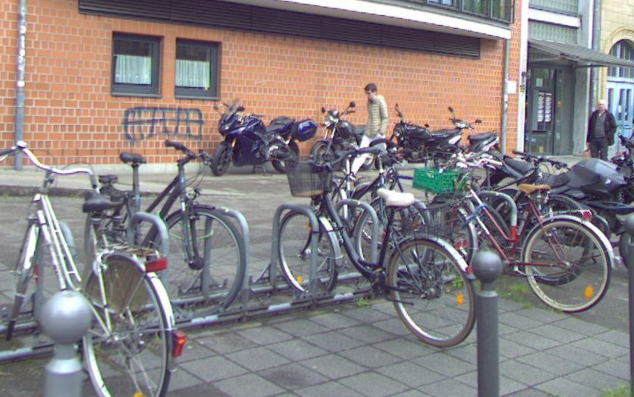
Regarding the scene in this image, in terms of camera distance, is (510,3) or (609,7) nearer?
(510,3)

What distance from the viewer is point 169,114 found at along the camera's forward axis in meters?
12.9

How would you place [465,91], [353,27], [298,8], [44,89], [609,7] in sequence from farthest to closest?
[609,7], [465,91], [353,27], [298,8], [44,89]

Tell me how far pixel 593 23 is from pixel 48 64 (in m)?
16.5

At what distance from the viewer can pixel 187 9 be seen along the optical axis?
12.9 metres

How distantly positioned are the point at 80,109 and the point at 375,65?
6978 millimetres

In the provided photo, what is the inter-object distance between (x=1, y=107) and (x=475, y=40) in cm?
1187

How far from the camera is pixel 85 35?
1162 cm

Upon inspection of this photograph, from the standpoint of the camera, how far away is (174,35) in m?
12.8

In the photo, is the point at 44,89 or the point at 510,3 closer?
the point at 44,89

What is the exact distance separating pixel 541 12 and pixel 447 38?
4428 mm

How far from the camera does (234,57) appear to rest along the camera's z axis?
44.9 ft

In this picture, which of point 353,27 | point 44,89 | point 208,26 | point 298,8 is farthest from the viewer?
point 353,27

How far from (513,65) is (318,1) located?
7.80 metres

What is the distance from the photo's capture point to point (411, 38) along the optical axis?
56.0 ft

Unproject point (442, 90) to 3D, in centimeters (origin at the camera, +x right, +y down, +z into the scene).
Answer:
(290, -246, 1790)

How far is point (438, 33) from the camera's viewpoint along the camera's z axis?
57.9 feet

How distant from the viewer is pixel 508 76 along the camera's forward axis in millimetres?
19396

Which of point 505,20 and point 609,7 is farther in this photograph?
point 609,7

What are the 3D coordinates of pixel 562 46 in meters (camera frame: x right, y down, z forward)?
(6.16, -3.73, 19.53)

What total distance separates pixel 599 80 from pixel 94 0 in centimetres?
1593

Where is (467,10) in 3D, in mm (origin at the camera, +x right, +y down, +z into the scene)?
(3374, -4073, 17079)

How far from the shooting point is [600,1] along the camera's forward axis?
22.2 m
